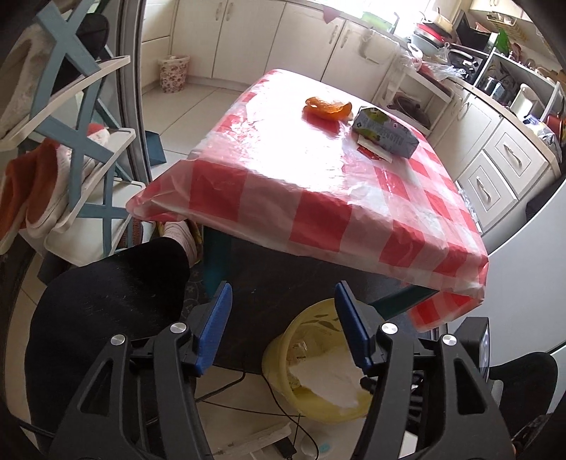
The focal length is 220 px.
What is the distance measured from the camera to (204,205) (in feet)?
0.685

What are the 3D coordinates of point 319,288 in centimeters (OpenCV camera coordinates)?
(11.6, 17.8, 64.8)

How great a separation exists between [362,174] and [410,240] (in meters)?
0.106

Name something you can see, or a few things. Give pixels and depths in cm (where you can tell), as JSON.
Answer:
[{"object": "table", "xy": [248, 184], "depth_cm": 20.3}, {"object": "blue cross-braced shelf rack", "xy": [71, 142]}, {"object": "glossy red-and-white checked plastic cloth", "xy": [318, 198], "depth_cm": 21.2}]

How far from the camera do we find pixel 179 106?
1040mm

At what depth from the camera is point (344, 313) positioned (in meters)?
0.097

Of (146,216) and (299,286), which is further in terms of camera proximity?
(299,286)

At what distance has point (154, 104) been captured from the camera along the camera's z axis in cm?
100.8

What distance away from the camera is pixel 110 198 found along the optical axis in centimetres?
31.6

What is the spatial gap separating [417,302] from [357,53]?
1367 mm

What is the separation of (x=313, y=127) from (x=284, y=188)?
16.5 cm

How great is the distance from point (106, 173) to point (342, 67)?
1389 mm

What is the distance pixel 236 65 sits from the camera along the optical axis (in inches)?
44.91

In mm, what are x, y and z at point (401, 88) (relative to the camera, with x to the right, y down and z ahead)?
(779, -920, 1035)

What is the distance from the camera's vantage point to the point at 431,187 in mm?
330

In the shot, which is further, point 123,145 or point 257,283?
point 257,283

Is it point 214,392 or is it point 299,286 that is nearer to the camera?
point 214,392

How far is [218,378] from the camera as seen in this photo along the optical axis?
1.399ft
